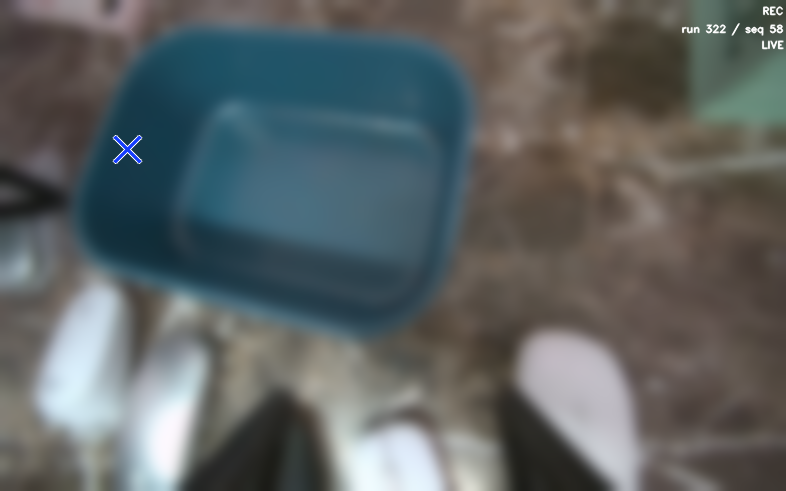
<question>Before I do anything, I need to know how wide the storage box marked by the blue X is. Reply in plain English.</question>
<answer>From the image, the width of the storage box marked by the blue X is estimated at 16.7 centimeters.</answer>
